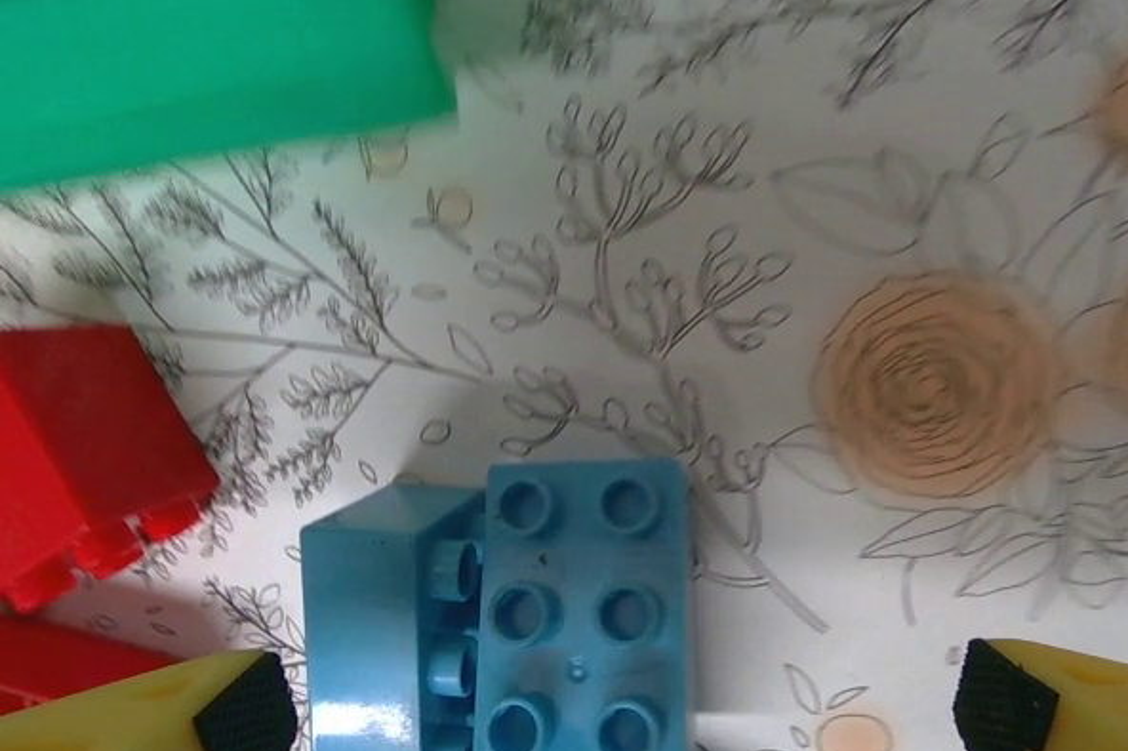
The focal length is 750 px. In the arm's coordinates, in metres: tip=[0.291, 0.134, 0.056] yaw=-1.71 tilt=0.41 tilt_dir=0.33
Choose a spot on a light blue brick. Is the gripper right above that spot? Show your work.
Light blue brick: at (572, 664)
Spot straight below the gripper: (643, 632)
Gap right in the picture ≈ -0.010 m
Gap up in the picture ≈ -0.005 m
Picture right, in the arm's axes = (cos(yaw), sin(yaw)) = (cos(-1.71), sin(-1.71)) = (-0.139, -0.990)
Picture up, in the arm's axes = (-sin(yaw), cos(yaw)) = (0.990, -0.139)
Move = gap right * picture right + gap up * picture up = -0.010 * (-0.139, -0.990) + (-0.005) * (0.990, -0.139) = (-0.004, 0.011) m
Target = tip + move = (0.291, 0.134) + (-0.004, 0.011) = (0.287, 0.145) m
Length of the move = sqrt((-0.004)^2 + 0.011^2) = 0.012 m
Lined up (within 0.02 m)? 0.012 < 0.02, so yes
